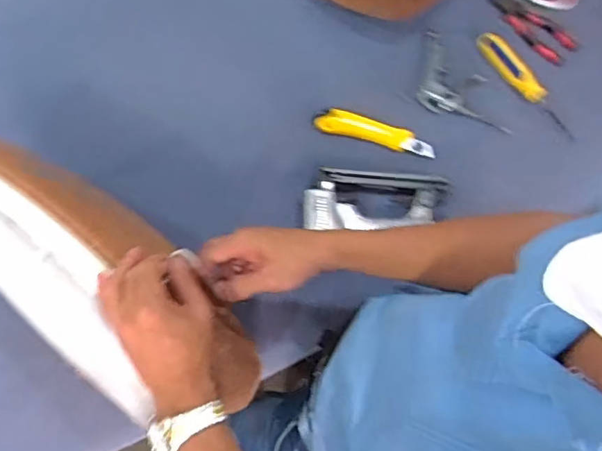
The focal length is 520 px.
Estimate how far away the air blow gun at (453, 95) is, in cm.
75.6
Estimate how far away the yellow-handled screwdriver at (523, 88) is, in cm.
74.3
